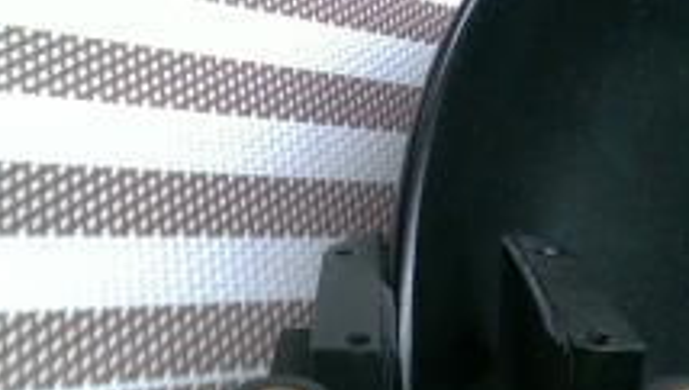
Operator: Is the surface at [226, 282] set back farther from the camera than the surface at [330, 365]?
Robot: yep
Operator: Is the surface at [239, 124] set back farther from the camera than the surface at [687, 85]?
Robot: nope
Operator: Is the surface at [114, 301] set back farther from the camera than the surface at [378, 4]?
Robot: nope
